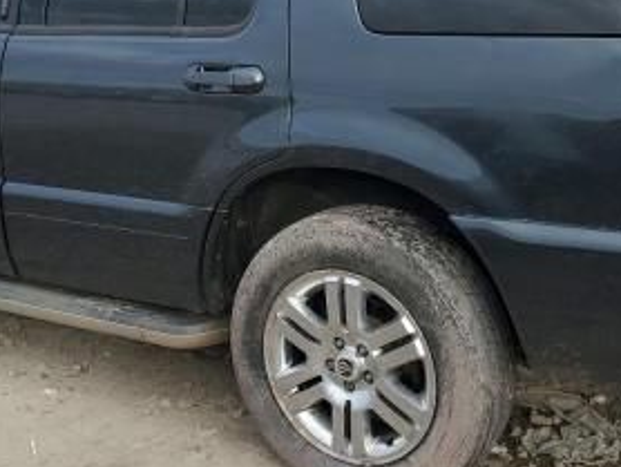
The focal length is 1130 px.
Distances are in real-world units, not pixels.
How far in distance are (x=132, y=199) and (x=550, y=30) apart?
1.39 metres

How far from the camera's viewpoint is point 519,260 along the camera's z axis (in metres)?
2.84

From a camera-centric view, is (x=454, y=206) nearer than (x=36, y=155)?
Yes

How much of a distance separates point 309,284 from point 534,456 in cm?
91

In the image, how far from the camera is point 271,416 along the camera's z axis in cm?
335

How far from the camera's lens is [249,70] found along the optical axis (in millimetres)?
3142

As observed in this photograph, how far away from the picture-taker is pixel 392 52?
116 inches

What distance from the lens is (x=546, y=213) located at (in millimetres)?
2787

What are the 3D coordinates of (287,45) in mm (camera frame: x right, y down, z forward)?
(-65, -519, 3096)

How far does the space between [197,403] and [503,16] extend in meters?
1.77

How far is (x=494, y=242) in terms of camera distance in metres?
2.87

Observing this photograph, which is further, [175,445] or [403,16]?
[175,445]

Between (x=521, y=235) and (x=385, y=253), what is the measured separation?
14.7 inches

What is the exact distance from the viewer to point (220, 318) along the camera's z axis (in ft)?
11.6

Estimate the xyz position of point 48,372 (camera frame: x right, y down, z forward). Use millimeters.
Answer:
(-953, 499, 4137)

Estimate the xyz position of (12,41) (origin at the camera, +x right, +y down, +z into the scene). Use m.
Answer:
(-0.98, -0.63, 3.65)

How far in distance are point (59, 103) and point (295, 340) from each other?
1074 mm

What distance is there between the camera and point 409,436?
310 cm

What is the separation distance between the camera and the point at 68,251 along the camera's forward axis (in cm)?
366

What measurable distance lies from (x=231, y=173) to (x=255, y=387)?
0.64 meters

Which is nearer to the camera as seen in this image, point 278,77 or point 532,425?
point 278,77
